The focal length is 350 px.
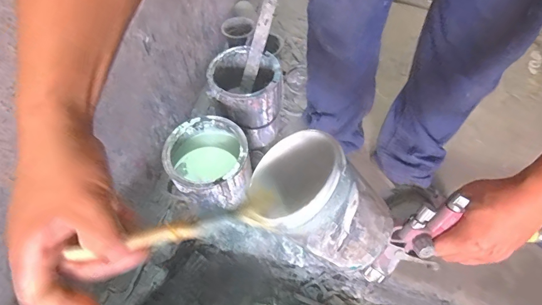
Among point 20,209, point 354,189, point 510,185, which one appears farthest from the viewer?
point 510,185

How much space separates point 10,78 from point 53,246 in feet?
0.97

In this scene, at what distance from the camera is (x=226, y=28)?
3.307 ft

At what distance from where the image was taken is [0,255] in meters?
0.46

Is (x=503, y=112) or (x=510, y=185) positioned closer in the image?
(x=510, y=185)

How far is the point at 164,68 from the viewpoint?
0.81 meters

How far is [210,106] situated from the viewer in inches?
39.98

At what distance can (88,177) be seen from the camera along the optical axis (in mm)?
228

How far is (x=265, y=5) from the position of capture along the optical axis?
2.598 ft

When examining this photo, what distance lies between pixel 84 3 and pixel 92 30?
0.71 inches

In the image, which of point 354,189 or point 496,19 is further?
point 496,19

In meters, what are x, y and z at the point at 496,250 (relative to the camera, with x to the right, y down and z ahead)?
(0.228, 0.099, 0.355)

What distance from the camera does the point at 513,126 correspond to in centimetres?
102.0

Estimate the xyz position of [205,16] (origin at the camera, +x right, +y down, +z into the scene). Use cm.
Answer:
(-17.9, -36.8, 95.6)

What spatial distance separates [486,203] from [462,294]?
481 millimetres

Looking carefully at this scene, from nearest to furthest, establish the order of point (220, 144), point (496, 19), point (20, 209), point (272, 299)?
point (20, 209), point (496, 19), point (220, 144), point (272, 299)

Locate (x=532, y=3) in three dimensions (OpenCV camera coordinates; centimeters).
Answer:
(35.0, -20.0, 47.1)

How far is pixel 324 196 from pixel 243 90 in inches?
25.59

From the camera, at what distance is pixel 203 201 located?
700mm

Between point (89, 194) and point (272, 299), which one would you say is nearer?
point (89, 194)

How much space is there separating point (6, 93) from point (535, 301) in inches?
39.05

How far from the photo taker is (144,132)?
2.584ft

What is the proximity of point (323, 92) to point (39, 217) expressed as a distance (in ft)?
1.83
